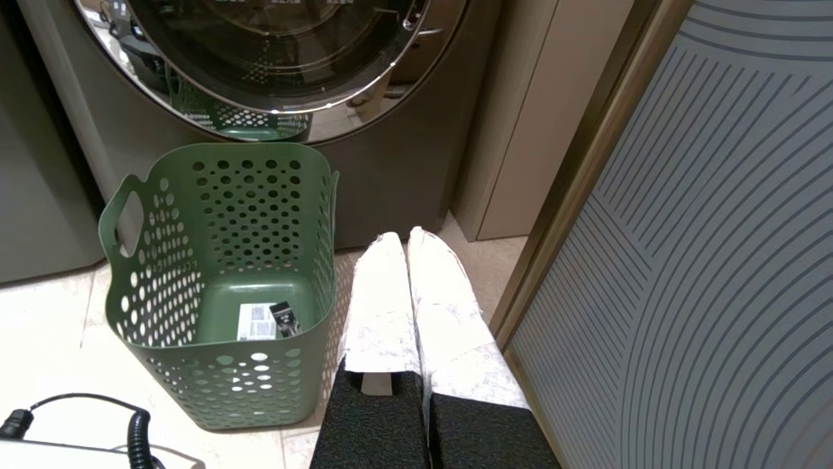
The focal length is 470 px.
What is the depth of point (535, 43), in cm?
74.4
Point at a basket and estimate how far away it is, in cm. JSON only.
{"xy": [217, 293], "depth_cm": 92.2}
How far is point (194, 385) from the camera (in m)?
0.59
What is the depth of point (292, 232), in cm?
88.9
